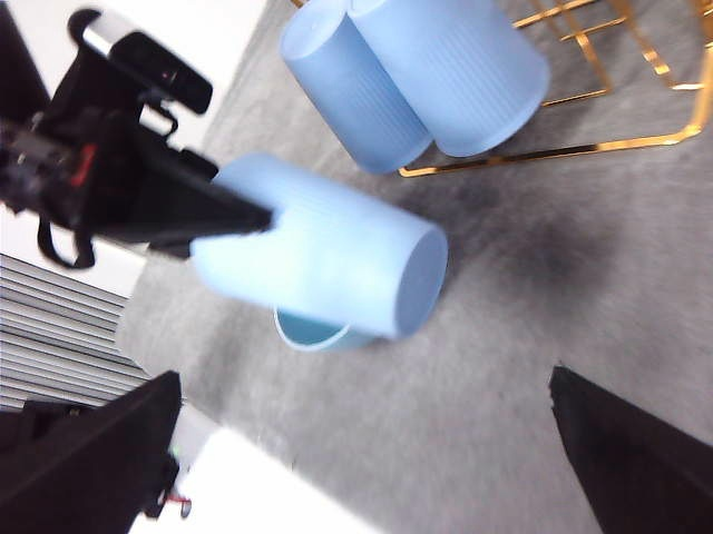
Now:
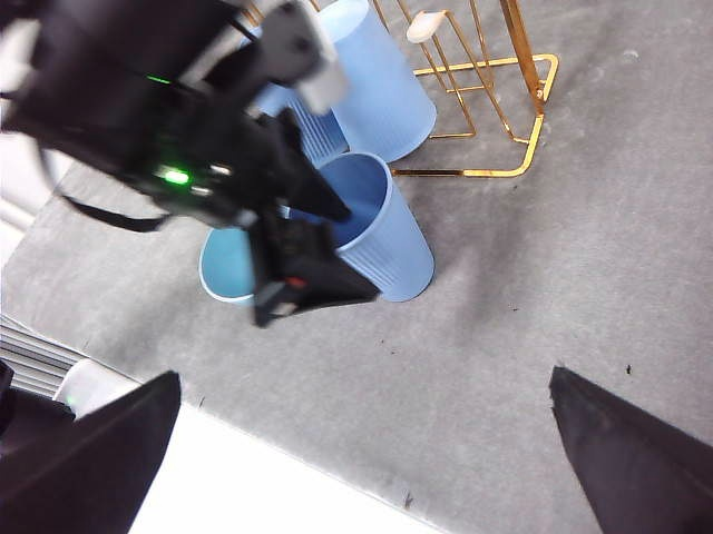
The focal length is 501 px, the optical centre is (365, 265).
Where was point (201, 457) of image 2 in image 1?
out of view
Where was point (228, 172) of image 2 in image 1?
moved
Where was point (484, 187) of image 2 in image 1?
[633, 164]
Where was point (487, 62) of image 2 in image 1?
out of view
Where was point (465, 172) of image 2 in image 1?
[601, 147]
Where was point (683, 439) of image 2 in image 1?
on the gripper
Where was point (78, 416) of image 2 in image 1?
[182, 468]
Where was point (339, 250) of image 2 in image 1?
moved
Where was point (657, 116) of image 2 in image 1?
out of view
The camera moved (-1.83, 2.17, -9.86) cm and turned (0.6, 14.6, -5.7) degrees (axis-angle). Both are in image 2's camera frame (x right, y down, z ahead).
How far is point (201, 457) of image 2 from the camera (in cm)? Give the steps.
Match in image 1: out of view, so can't triangulate
Estimated depth ≈ 43.2 cm
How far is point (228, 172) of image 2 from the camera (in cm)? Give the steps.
Match in image 1: it moved, so can't triangulate
Estimated depth ≈ 25.4 cm
